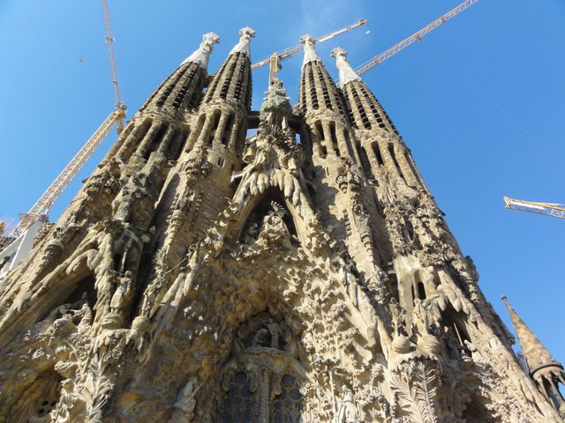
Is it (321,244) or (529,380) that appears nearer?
(529,380)

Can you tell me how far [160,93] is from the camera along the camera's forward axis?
19203 mm

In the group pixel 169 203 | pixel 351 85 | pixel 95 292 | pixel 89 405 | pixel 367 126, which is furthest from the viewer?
pixel 351 85

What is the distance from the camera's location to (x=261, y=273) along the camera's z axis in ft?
32.5

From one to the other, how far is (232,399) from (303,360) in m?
1.58

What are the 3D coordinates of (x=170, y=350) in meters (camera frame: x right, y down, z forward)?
(-1.92, 2.39, 7.75)

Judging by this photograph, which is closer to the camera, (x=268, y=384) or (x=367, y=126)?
(x=268, y=384)

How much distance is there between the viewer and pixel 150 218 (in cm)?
1152

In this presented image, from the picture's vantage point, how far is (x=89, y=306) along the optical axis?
8672 mm

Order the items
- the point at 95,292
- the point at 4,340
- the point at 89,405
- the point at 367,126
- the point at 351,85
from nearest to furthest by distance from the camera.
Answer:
the point at 89,405, the point at 4,340, the point at 95,292, the point at 367,126, the point at 351,85

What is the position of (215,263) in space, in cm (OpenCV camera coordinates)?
(-139, 110, 942)

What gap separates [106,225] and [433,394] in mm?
7045

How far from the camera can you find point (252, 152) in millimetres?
13992

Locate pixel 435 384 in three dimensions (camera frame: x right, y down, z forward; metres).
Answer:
(2.43, 2.75, 7.17)

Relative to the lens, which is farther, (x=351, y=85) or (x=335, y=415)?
(x=351, y=85)

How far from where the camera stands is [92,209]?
11.2 meters

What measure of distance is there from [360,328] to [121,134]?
457 inches

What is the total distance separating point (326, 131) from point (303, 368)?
11.7m

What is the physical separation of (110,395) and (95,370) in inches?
18.5

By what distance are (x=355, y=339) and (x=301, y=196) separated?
4355mm

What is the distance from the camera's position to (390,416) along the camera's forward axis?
721 cm

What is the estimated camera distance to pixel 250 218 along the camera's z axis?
455 inches

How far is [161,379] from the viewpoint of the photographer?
7.38 m
